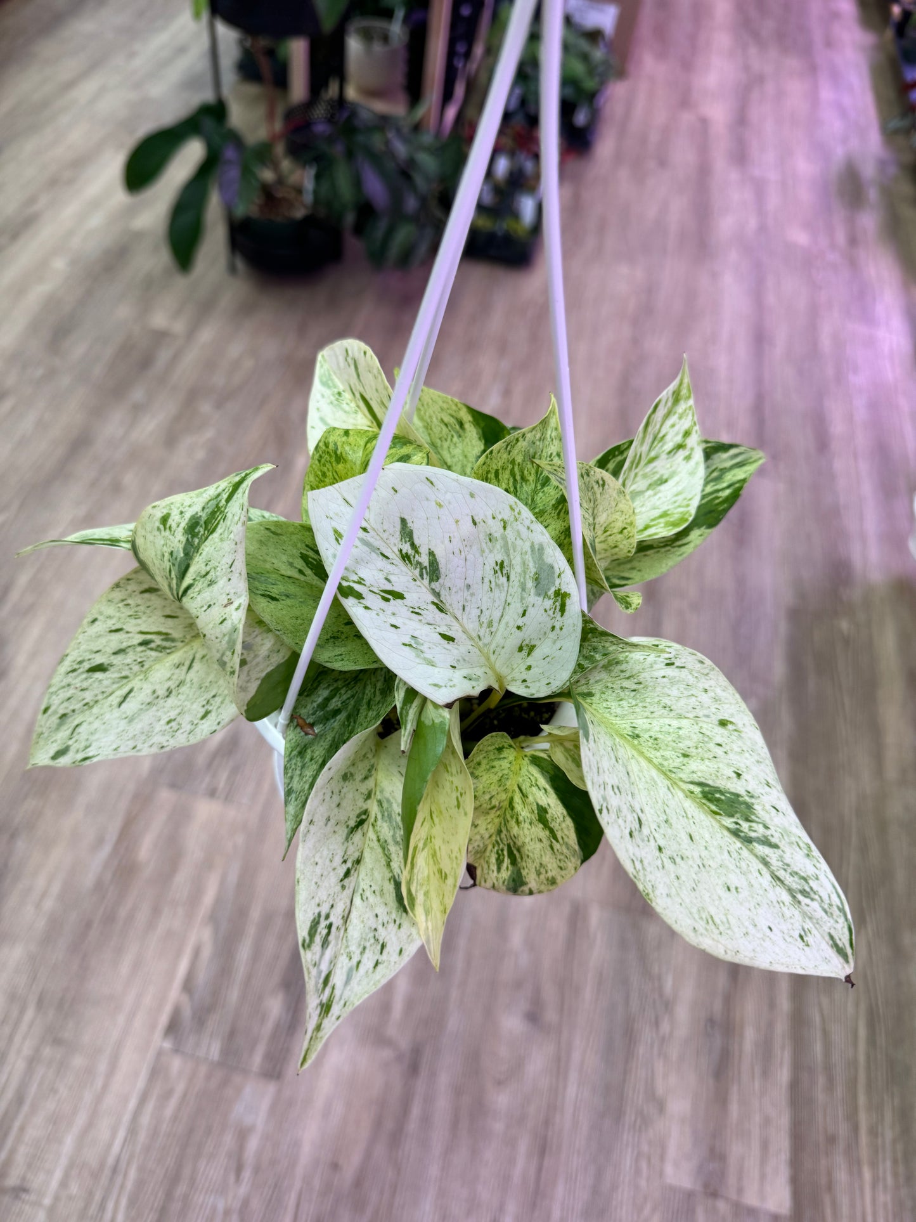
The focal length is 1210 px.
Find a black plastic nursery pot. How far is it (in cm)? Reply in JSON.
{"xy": [286, 245], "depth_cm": 146.8}
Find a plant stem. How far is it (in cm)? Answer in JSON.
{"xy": [270, 98], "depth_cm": 137.4}
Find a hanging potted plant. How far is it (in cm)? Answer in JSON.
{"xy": [457, 683], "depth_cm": 53.5}
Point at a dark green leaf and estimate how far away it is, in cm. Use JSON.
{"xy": [330, 728], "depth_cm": 58.5}
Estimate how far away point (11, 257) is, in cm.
146.7
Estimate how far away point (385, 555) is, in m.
0.513
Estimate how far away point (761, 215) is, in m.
1.837
